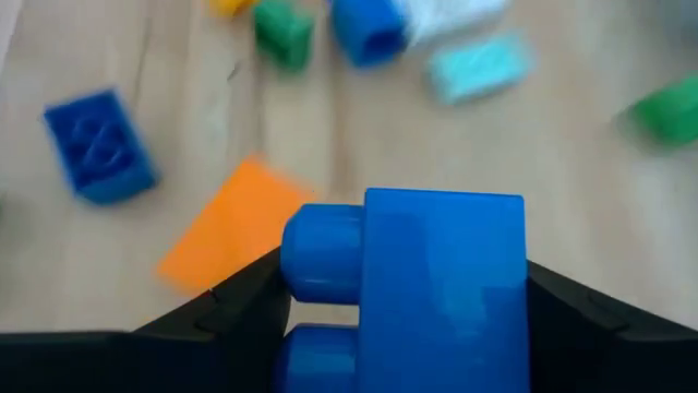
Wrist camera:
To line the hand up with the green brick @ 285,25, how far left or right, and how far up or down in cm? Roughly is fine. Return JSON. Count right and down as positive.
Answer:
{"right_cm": -5, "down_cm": -8}
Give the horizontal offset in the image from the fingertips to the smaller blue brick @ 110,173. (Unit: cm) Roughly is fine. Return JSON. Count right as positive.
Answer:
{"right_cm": -12}
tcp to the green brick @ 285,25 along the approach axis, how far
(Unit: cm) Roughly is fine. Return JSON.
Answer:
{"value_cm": 12}
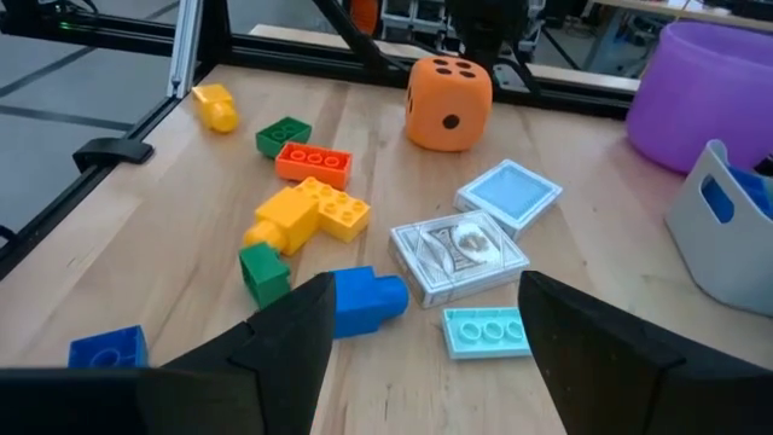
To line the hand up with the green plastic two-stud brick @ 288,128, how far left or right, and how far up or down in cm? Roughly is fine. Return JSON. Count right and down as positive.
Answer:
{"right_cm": -11, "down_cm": 0}
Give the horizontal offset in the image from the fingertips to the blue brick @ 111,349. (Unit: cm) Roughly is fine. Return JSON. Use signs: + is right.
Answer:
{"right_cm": -16}
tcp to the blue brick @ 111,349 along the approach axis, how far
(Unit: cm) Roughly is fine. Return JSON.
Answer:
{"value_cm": 7}
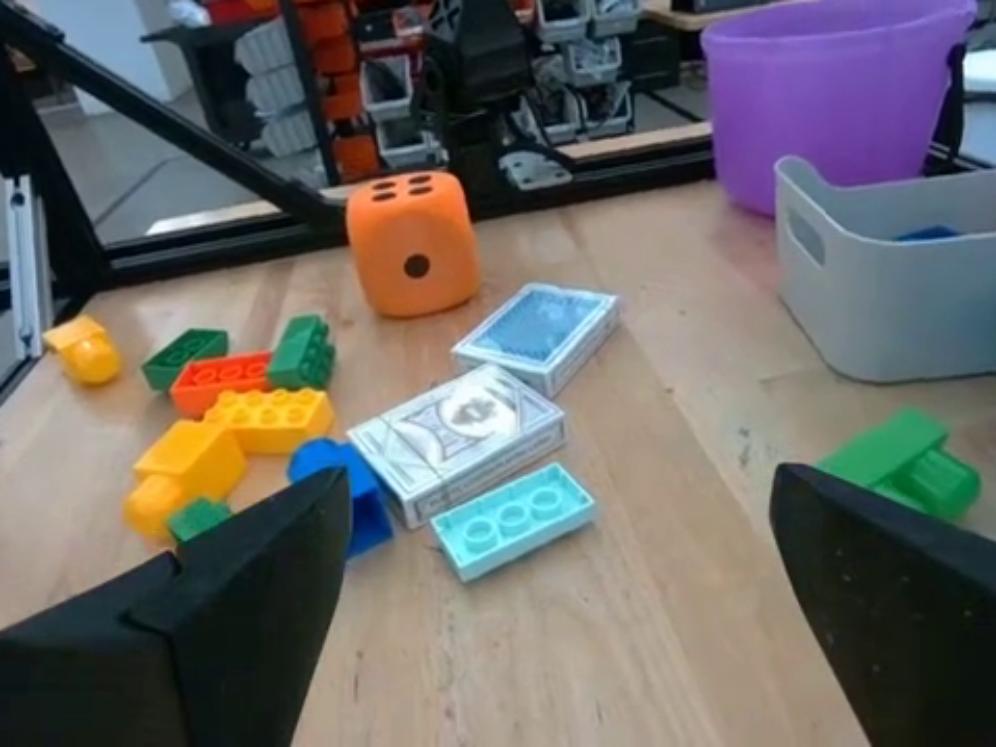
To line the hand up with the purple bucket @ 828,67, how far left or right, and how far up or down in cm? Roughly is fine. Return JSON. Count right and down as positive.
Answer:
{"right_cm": 20, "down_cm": -9}
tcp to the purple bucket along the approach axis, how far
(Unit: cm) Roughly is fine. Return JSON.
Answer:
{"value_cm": 38}
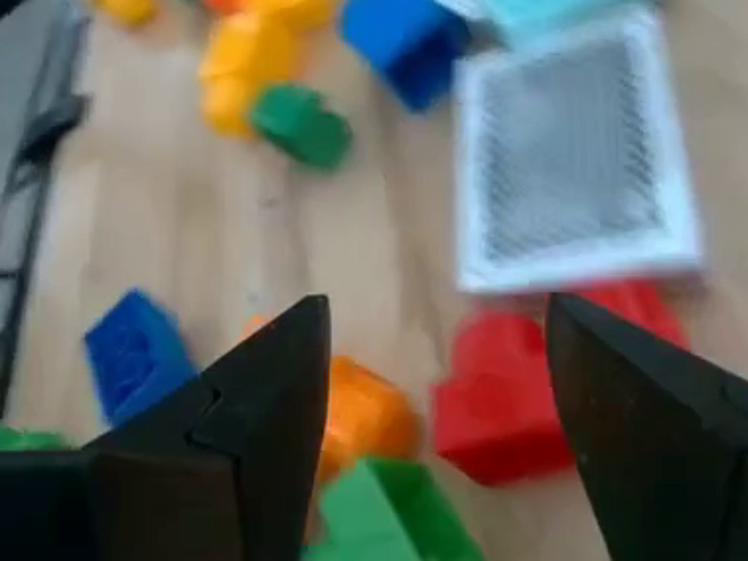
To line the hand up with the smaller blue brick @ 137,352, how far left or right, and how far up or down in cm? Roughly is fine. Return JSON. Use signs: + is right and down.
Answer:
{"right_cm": -10, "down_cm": 8}
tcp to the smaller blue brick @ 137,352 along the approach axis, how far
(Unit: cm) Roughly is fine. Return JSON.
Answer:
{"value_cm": 12}
